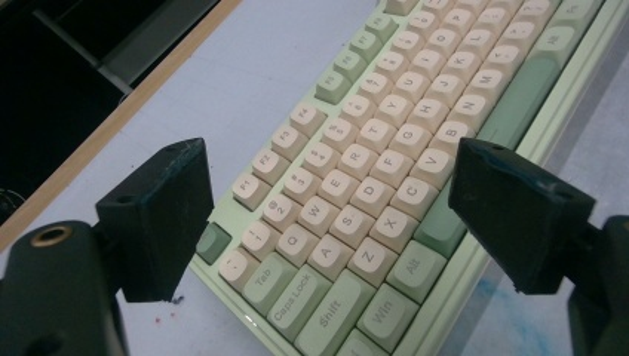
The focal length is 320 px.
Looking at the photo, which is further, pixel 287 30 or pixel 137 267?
pixel 287 30

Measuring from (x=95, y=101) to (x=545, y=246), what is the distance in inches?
68.75

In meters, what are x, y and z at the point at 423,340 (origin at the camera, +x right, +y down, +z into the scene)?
(0.044, 0.066, 0.130)

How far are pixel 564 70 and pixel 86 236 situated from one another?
8.39 inches

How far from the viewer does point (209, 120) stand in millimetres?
305

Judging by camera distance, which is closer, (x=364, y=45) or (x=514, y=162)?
(x=514, y=162)

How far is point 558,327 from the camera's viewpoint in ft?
0.432

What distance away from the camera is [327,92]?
20.5cm

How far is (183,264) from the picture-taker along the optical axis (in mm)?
83

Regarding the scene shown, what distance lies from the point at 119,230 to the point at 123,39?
167.7cm

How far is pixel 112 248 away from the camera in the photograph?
0.067 metres

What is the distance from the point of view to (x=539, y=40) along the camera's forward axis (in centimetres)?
17.3

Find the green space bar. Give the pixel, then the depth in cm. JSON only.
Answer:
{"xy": [519, 92], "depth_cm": 16.1}

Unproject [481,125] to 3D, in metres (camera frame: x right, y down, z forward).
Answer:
(0.086, -0.027, 0.165)

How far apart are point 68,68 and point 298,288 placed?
1616 mm

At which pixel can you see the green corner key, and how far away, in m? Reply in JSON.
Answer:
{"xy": [214, 242], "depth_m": 0.178}

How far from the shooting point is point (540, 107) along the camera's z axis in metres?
0.163

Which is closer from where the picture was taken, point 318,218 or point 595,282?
point 595,282

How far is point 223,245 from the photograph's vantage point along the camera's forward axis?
18.1cm
